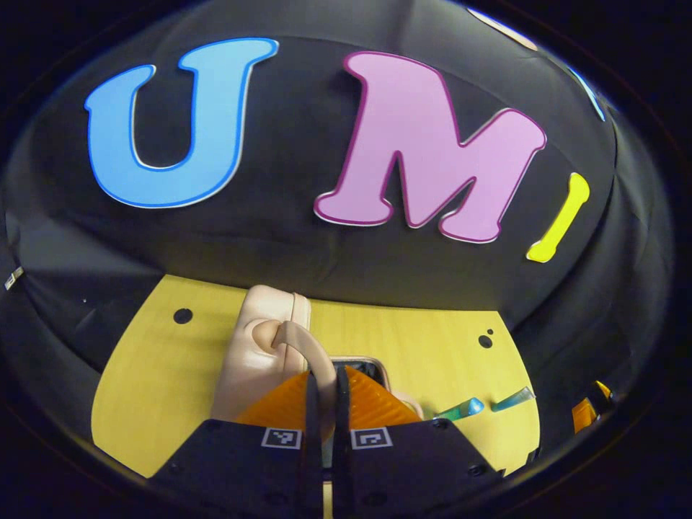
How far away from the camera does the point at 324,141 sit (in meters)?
0.264

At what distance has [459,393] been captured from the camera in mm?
441

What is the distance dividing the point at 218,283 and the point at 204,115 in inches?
19.67

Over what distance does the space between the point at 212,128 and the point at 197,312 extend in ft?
1.636

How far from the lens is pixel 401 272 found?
488 mm

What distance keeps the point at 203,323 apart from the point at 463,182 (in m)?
0.645

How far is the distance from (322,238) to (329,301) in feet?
0.995

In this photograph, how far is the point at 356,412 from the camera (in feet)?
0.249

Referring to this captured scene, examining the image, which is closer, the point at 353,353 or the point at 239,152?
the point at 239,152

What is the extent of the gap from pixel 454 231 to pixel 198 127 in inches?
17.47

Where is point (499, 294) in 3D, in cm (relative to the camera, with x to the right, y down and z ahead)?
(47.3, 11.8, 59.5)

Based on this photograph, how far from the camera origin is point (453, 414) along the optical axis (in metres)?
0.319

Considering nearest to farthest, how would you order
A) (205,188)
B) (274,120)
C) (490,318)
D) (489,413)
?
(274,120) < (205,188) < (489,413) < (490,318)

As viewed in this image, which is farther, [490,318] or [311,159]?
[490,318]

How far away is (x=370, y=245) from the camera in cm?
40.9

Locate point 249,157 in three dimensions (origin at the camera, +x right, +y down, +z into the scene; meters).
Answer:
(-0.125, -0.154, 0.263)

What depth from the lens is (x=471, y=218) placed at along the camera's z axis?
1.196ft

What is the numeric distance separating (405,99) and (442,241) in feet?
0.943

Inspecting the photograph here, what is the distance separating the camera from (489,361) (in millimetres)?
531

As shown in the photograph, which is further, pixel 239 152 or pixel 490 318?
pixel 490 318

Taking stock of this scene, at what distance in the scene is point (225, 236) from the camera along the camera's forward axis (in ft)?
1.208

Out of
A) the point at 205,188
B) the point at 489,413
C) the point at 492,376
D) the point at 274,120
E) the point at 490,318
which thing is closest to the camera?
the point at 274,120

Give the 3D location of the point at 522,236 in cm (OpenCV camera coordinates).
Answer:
(39.8, -6.0, 41.2)
